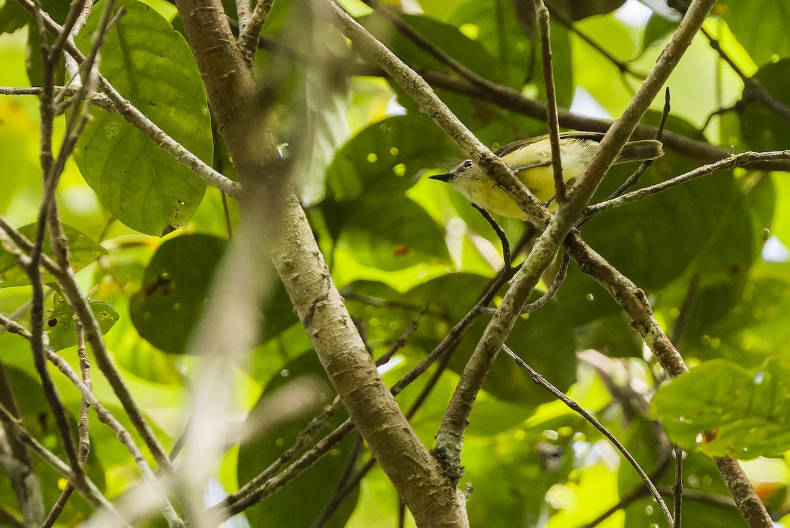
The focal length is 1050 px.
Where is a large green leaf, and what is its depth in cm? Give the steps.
Position in the image: (382, 191)
Endpoints: (374, 266), (398, 115)
Span in pixels = √((398 − 374)² + (266 − 115)²) = 153 px
Real span ≈ 6.8 cm
Distance from the camera = focal length × real span / span in pixels = 1050 × 6.8 / 153 = 46.7 cm
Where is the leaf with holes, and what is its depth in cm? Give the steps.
Position in the image: (174, 290)
Endpoints: (149, 342), (201, 235)
Span in pixels = √((201 − 149)² + (342 − 235)²) = 119 px
Real span ≈ 5.0 cm
Distance from the camera = focal length × real span / span in pixels = 1050 × 5.0 / 119 = 44.1 cm
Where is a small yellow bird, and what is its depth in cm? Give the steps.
Position in the image: (538, 168)
Endpoints: (430, 178), (659, 141)
Span in pixels = √((659 − 430)² + (178 − 141)²) = 232 px
Real span ≈ 10.7 cm
Distance from the camera = focal length × real span / span in pixels = 1050 × 10.7 / 232 = 48.4 cm
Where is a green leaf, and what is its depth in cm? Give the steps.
Position in the image: (449, 312)
Endpoints: (344, 288), (575, 370)
Span in pixels = √((575 − 344)² + (370 − 288)²) = 245 px
Real span ≈ 10.4 cm
Distance from the camera = focal length × real span / span in pixels = 1050 × 10.4 / 245 = 44.6 cm
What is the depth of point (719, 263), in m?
0.487
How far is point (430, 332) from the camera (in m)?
0.453
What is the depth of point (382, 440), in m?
0.322
